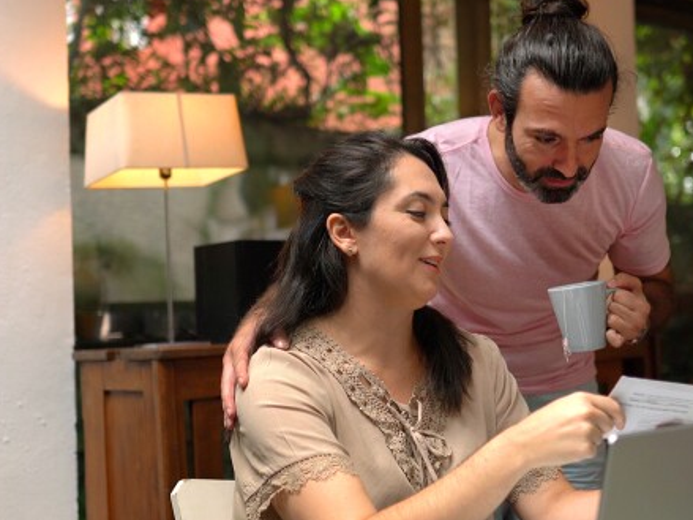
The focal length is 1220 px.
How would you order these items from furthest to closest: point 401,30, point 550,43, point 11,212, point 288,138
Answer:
point 288,138 → point 401,30 → point 11,212 → point 550,43

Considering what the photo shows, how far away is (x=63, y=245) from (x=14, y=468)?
53 centimetres

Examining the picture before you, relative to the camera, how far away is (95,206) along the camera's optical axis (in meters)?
4.58

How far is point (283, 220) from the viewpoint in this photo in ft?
17.2

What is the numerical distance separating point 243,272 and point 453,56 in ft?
5.68

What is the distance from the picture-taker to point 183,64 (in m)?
4.99

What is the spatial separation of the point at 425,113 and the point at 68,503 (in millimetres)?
1912

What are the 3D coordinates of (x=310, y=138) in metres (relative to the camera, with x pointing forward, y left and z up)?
(5.40, 0.16, 0.53)

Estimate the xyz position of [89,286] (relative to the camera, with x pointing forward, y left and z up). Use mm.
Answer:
(4492, 922, -96)

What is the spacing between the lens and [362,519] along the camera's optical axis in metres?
1.41

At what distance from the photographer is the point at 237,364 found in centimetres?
169

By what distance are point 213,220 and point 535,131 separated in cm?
324

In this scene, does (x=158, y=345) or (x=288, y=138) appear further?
(x=288, y=138)

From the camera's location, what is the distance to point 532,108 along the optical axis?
6.55 ft

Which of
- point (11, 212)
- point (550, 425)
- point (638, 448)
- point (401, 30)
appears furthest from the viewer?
point (401, 30)

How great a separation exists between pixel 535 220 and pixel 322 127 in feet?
10.9

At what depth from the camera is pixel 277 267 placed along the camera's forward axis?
1905mm

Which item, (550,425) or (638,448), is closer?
(638,448)

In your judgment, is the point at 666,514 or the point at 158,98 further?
the point at 158,98

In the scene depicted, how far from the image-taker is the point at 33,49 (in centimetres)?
294

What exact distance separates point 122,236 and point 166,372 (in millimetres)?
1840

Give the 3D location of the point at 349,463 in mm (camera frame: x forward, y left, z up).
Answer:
(1510, -4, -250)

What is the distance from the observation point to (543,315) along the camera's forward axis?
2.30m
